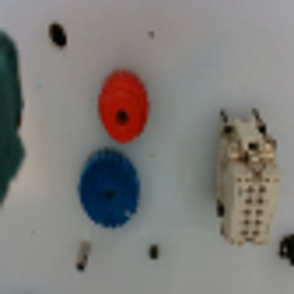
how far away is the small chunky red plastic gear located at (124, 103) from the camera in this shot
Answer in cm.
28.1 cm
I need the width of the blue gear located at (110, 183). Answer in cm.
7.1 cm
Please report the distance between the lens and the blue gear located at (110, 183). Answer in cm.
32.3 cm
